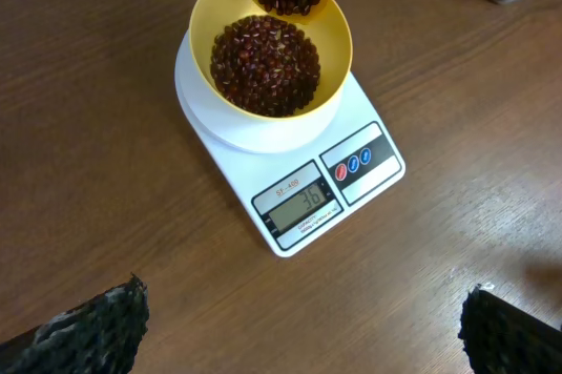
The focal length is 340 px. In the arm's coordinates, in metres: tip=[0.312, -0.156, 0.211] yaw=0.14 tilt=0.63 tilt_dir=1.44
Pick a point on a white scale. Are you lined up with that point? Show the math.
White scale: pixel (306, 168)
Going straight down, the gripper lands at: (262, 258)
Gap right in the picture ≈ 0.036 m
Gap up in the picture ≈ 0.081 m
Picture right, in the arm's axes = (cos(yaw), sin(yaw)) = (cos(0.14), sin(0.14)) = (0.990, 0.140)
Picture up, in the arm's axes = (-sin(yaw), cos(yaw)) = (-0.140, 0.990)
Move = gap right × picture right + gap up × picture up = 0.036 × (0.990, 0.140) + 0.081 × (-0.140, 0.990) = (0.024, 0.085) m
Goal = tip + move = (0.312, -0.156) + (0.024, 0.085) = (0.336, -0.071) m
Length of the move = √(0.024² + 0.085²) = 0.088 m
Lined up (within 0.02 m)? 0.088 ≥ 0.02, so no
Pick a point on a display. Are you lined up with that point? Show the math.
Display: pixel (308, 200)
Going straight down, the gripper lands at: (262, 258)
Gap right in the picture ≈ 0.039 m
Gap up in the picture ≈ 0.053 m
Picture right, in the arm's axes = (cos(yaw), sin(yaw)) = (cos(0.14), sin(0.14)) = (0.990, 0.140)
Picture up, in the arm's axes = (-sin(yaw), cos(yaw)) = (-0.140, 0.990)
Move = gap right × picture right + gap up × picture up = 0.039 × (0.990, 0.140) + 0.053 × (-0.140, 0.990) = (0.031, 0.058) m
Goal = tip + move = (0.312, -0.156) + (0.031, 0.058) = (0.343, -0.098) m
Length of the move = √(0.031² + 0.058²) = 0.066 m
Lined up (within 0.02 m)? 0.066 ≥ 0.02, so no
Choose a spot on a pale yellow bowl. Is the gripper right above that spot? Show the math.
Pale yellow bowl: pixel (334, 30)
Going straight down, the gripper lands at: (262, 258)
Gap right in the picture ≈ 0.048 m
Gap up in the picture ≈ 0.184 m
Picture right, in the arm's axes = (cos(yaw), sin(yaw)) = (cos(0.14), sin(0.14)) = (0.990, 0.140)
Picture up, in the arm's axes = (-sin(yaw), cos(yaw)) = (-0.140, 0.990)
Move = gap right × picture right + gap up × picture up = 0.048 × (0.990, 0.140) + 0.184 × (-0.140, 0.990) = (0.022, 0.189) m
Goal = tip + move = (0.312, -0.156) + (0.022, 0.189) = (0.334, 0.033) m
Length of the move = √(0.022² + 0.189²) = 0.190 m
Lined up (within 0.02 m)? 0.190 ≥ 0.02, so no
